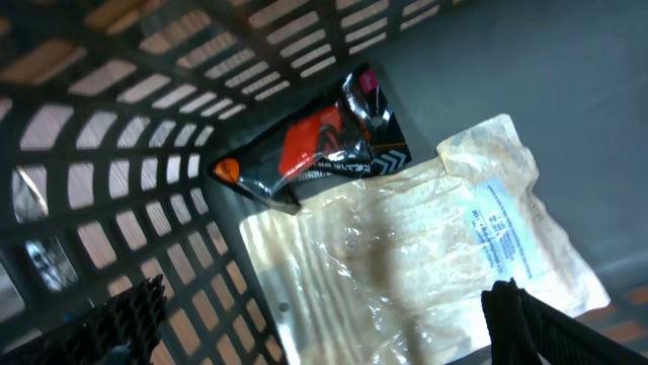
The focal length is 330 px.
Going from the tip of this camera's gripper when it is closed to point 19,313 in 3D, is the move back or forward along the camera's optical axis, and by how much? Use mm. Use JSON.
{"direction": "forward", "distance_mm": 31}

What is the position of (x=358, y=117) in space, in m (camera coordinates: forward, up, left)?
(0.238, 0.048, -0.025)

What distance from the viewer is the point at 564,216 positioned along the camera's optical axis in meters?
0.25

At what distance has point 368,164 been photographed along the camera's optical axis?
241mm

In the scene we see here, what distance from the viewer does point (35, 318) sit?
13.1cm

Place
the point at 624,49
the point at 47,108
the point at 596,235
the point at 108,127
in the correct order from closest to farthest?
the point at 47,108 < the point at 108,127 < the point at 624,49 < the point at 596,235

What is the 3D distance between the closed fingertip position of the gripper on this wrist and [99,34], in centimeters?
10.8

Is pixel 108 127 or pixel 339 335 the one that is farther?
pixel 339 335

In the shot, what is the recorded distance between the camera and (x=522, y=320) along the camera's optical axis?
77 mm

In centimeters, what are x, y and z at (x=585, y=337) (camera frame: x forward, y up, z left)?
(6.2, -2.9, -5.0)

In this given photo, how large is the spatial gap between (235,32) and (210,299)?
0.17 metres

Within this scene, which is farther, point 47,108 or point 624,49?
point 624,49

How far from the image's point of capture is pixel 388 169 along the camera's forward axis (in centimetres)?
24.3

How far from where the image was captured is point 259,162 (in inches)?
9.25

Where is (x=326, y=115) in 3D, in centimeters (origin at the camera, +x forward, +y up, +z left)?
(23.8, 4.9, -0.1)

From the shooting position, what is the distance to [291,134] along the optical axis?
0.24 m

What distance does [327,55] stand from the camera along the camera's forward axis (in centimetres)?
20.9

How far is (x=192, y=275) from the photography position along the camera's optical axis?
0.720ft

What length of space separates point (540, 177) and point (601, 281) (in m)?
0.09

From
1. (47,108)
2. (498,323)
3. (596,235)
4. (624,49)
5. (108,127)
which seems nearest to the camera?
(498,323)

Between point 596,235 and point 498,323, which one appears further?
point 596,235

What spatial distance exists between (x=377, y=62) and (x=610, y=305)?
248 millimetres

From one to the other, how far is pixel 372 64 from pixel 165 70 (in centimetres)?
14.7

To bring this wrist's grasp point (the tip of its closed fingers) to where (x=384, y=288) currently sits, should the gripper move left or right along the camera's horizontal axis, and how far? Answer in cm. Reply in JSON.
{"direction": "right", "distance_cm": 4.5}

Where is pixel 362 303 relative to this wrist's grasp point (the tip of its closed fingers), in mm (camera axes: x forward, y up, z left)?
(151, -56, -30)

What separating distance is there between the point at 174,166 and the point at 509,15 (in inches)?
9.99

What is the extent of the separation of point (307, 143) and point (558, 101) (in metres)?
0.18
